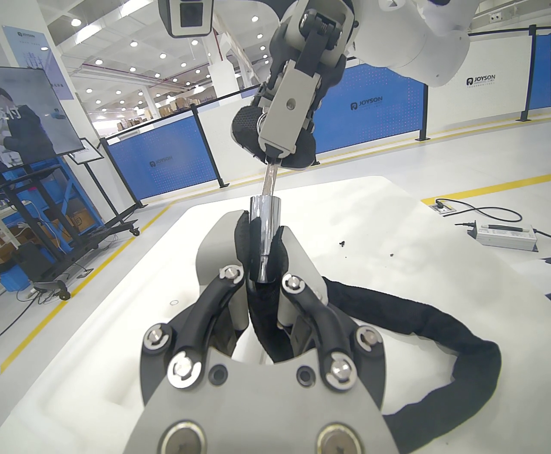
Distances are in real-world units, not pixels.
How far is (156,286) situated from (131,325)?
0.07 m

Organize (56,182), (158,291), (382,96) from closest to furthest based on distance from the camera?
1. (158,291)
2. (56,182)
3. (382,96)

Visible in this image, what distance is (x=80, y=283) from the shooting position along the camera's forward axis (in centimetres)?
170.3

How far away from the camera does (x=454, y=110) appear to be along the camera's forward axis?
8.533 ft

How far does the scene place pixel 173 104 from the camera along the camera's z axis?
4650 millimetres

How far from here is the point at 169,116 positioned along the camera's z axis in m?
2.83

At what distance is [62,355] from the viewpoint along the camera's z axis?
0.801ft

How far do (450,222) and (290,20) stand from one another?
38.0 centimetres

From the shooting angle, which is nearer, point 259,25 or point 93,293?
point 93,293

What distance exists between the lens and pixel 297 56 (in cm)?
11.6

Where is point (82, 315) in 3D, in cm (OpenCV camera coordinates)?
(-122.3, 56.9, 131.5)

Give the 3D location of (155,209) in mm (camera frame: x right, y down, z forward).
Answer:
(-1665, -328, 3147)

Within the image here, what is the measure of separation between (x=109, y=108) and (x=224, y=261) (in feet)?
19.20

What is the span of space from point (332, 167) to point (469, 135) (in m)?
1.76

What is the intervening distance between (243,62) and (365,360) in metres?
5.46

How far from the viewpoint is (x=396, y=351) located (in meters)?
0.18

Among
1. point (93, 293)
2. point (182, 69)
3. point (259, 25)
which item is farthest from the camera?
point (182, 69)

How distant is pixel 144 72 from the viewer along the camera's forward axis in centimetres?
449.6

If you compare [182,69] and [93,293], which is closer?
[93,293]

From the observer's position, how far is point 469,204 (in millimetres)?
1311

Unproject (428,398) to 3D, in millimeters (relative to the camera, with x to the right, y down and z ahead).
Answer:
(116, 118, 133)

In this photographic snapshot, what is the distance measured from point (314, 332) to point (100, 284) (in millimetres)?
2064
